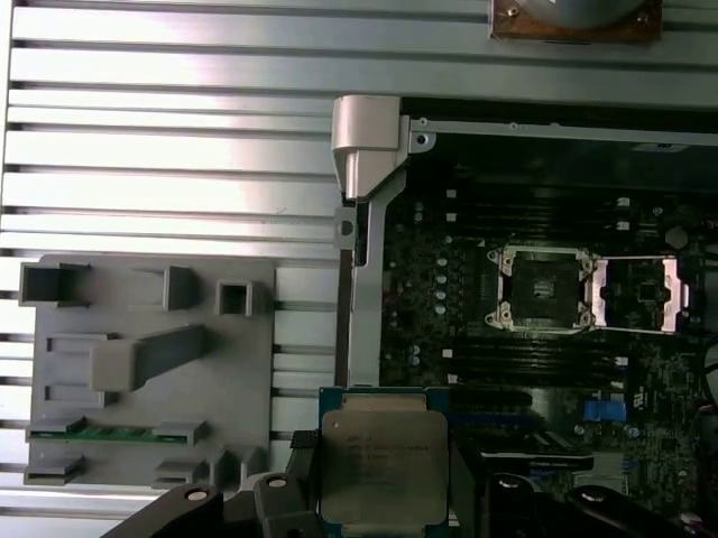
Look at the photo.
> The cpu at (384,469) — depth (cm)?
about 14.8 cm
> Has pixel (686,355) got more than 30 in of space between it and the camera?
nope
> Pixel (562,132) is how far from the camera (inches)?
about 9.6 in
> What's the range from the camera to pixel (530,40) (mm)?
about 420 mm
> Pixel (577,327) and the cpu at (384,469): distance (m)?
about 0.300 m
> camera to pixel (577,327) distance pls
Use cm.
about 38.6 cm
